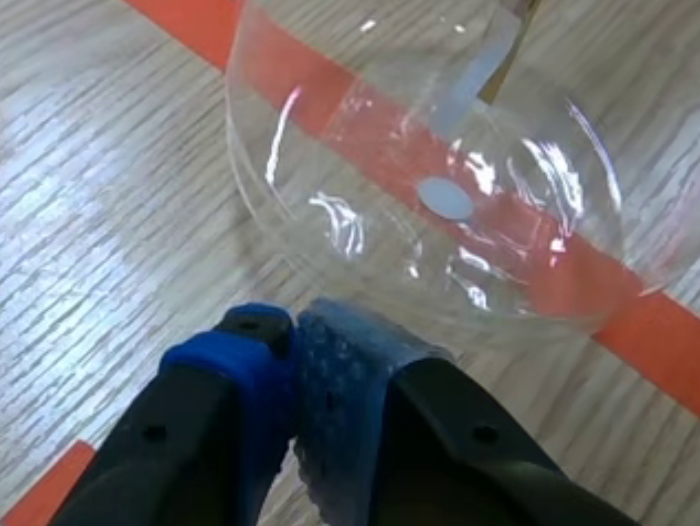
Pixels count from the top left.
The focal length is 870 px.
viewer distance to pixel (546,363):
17 cm
distance from camera to pixel (451,188):
19 cm
direct distance pixel (451,188)–pixel (144,480):
12 cm
distance camera to pixel (626,160):
20 cm
pixel (584,516) observed depth:
8 cm
farther one between pixel (665,308) and pixel (89,502):
pixel (665,308)
pixel (626,160) distance from pixel (89,502):
16 cm
distance from pixel (546,363) to pixel (584,516):
10 cm
